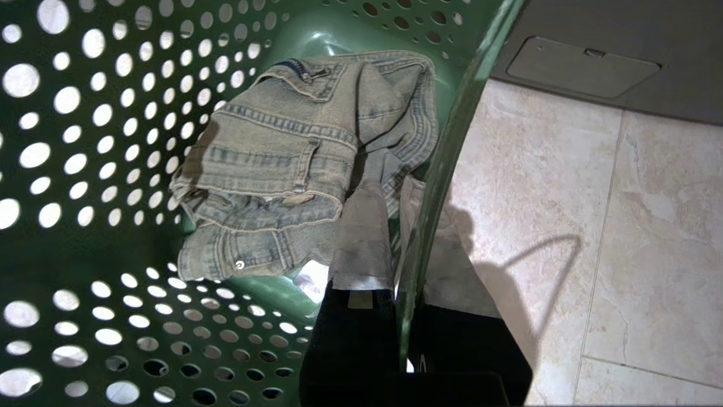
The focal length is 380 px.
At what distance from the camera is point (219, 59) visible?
0.288 meters

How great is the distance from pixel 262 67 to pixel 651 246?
0.624 metres

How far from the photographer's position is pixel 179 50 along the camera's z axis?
0.819 ft

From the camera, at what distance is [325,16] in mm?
352

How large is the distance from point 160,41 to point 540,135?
0.563m

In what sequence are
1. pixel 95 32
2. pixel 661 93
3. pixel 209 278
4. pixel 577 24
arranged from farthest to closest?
pixel 661 93
pixel 577 24
pixel 209 278
pixel 95 32

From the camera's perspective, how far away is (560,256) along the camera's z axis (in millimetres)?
586

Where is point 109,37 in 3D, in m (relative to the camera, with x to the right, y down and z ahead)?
(-0.138, -0.090, 0.201)

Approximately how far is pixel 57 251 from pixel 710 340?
2.632 feet

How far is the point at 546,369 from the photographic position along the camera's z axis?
22.48 inches

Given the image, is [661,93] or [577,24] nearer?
[577,24]

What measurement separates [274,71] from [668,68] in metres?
0.484

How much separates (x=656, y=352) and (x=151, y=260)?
0.694m

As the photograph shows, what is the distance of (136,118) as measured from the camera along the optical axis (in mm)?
237

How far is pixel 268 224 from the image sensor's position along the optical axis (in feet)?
0.978

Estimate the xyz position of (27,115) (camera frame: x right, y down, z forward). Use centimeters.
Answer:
(-16.1, -4.2, 17.8)

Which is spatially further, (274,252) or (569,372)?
(569,372)

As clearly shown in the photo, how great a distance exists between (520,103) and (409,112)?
0.362 meters

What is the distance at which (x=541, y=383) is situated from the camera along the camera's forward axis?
568 millimetres

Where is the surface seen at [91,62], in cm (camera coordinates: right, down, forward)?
(-14.4, -7.5, 19.7)

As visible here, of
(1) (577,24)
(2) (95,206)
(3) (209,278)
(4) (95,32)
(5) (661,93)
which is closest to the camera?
(4) (95,32)

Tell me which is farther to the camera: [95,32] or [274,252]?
[274,252]

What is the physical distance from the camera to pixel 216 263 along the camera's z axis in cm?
29.5
